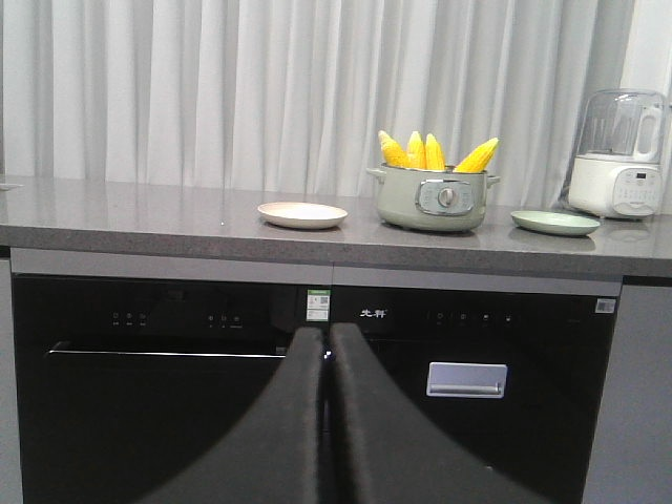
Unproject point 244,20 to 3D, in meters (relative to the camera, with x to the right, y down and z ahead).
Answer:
(-0.224, -0.579, 1.438)

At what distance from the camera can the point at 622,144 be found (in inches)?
58.15

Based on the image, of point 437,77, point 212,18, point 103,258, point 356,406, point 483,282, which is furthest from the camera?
point 437,77

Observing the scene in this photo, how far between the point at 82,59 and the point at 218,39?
1.261ft

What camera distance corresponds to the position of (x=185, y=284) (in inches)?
37.73

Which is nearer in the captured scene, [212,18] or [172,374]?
[172,374]

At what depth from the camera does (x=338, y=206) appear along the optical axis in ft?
4.455

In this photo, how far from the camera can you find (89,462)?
3.296 ft

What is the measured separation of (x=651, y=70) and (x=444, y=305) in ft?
3.615

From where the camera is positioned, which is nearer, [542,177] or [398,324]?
[398,324]

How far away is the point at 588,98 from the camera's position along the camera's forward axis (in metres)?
1.550

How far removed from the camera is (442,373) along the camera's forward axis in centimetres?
104.9

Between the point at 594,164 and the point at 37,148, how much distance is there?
1.582 meters

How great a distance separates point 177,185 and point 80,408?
728mm

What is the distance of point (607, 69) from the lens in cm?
158.9

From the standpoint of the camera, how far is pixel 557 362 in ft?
3.491

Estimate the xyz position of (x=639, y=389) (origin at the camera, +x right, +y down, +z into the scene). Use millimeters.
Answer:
(650, 327, 1090)

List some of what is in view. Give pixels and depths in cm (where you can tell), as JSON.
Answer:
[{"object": "green plate", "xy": [555, 221]}, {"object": "cream plate", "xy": [302, 215]}, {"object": "long grey stone bench", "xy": [127, 215]}, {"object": "corn", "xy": [431, 155], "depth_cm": 122.1}, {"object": "pale green electric pot", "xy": [433, 201], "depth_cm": 104.8}]
